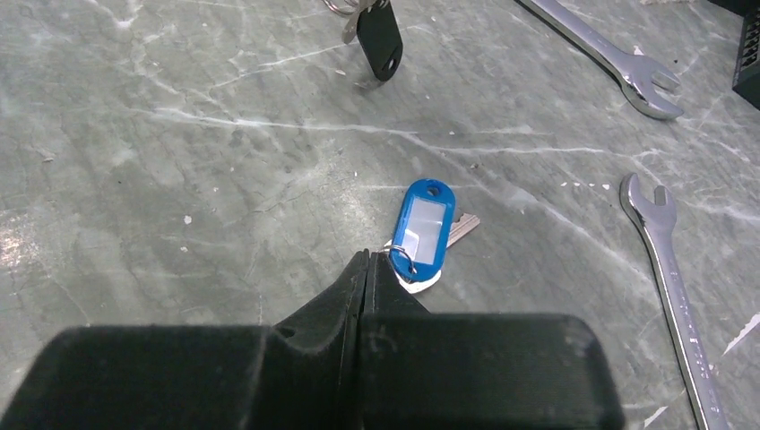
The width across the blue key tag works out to 22 mm.
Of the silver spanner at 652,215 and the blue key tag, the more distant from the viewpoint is the silver spanner.
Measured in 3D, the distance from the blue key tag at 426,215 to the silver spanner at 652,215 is 135 mm.
